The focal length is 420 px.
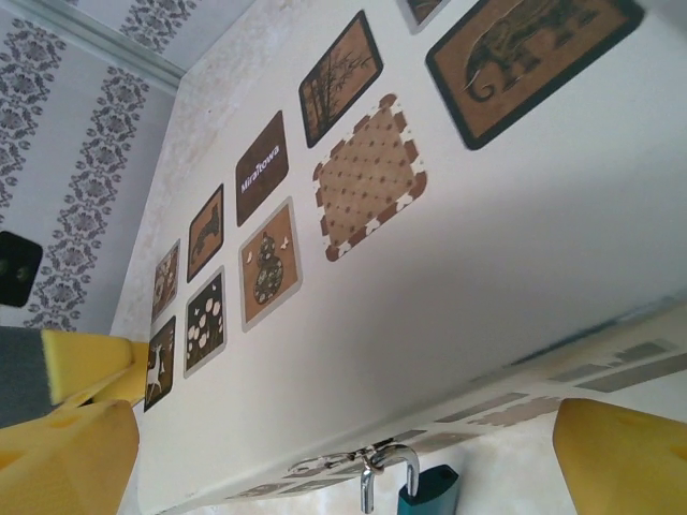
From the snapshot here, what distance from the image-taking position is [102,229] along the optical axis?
70.9cm

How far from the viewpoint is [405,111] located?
116 millimetres

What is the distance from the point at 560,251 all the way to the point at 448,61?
61 millimetres

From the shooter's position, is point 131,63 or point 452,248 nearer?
point 452,248

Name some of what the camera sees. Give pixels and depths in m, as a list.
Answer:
- teal padlock (432, 490): 0.150 m
- cream box (472, 247): 0.089 m

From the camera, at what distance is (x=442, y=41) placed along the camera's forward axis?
0.367ft

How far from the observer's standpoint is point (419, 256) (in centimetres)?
9.9

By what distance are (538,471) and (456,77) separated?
132mm

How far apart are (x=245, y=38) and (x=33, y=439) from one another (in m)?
0.55

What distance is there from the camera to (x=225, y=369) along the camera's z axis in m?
0.16

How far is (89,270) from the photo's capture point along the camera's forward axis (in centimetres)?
69.5

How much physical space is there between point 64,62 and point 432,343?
2.736 feet

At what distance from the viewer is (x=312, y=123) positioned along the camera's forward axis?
15.3 centimetres

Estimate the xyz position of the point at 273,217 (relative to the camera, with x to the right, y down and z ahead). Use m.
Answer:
(-0.026, -0.017, 0.158)

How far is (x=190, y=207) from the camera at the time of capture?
23.4 cm

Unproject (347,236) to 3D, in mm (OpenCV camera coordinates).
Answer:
(1, -7, 121)

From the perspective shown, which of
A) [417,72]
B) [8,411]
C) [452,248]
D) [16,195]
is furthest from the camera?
[16,195]

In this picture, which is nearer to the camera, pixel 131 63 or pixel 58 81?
pixel 58 81
